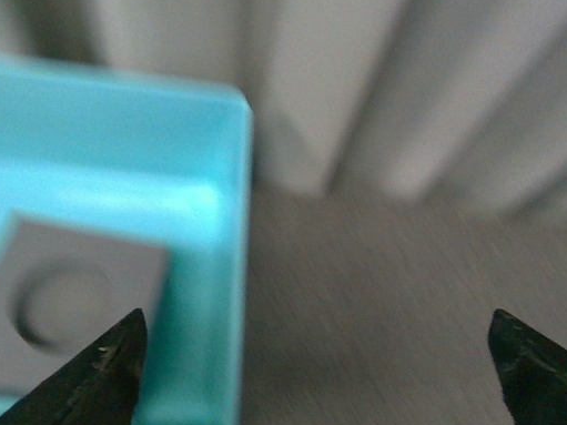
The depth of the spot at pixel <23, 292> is 8.7 in.
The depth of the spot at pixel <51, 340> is 8.4 in.
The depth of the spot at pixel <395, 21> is 9.9 in.
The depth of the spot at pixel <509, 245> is 16.1 in.
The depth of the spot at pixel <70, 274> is 9.4 in.
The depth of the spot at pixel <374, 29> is 10.1 in.
